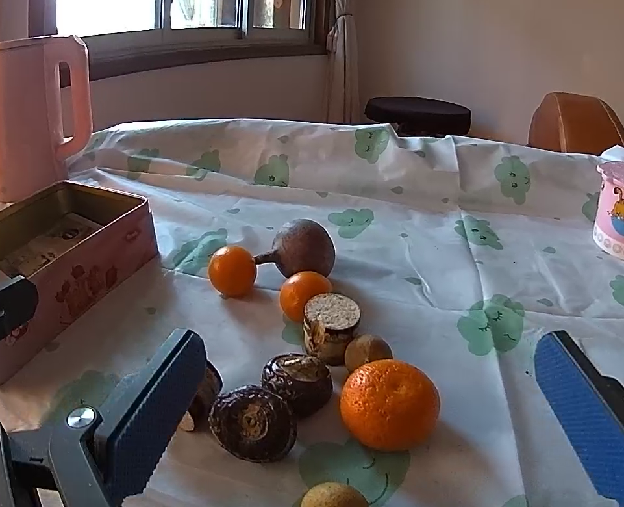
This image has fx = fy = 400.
Question: By what amount is the spot at x=508, y=45 deeper than the spot at x=339, y=346 in centimetres? Digits only.
Answer: 172.4

Question: Is distance camera to the spot at x=139, y=153 smaller than 37 centimetres? Return a boolean.
Answer: False

Question: Camera distance of the spot at x=410, y=344 in centimetres? Digits only.
Answer: 23.6

Question: Can you tell how far the spot at x=610, y=234 is from the camera in centimetres? Digits only.
Answer: 32.0

Question: please estimate depth for the spot at x=591, y=196
(Unit: centimetres) Digits only.
Answer: 39.2

Question: The spot at x=59, y=210 is less than 10 centimetres from camera, true? Return a boolean.
Answer: False

